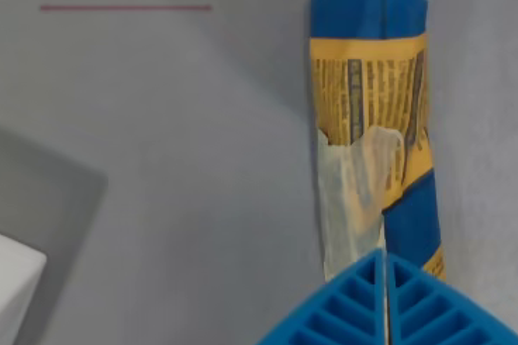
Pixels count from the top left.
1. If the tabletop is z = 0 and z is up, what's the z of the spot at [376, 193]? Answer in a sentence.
Relative to the tabletop, the height of the spot at [376, 193] is 2.9 centimeters.
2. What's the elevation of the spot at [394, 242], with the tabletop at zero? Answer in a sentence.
Relative to the tabletop, the height of the spot at [394, 242] is 2.8 centimeters.
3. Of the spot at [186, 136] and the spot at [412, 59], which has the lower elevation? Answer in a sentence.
Of the spot at [186, 136] and the spot at [412, 59], the spot at [186, 136] is lower.
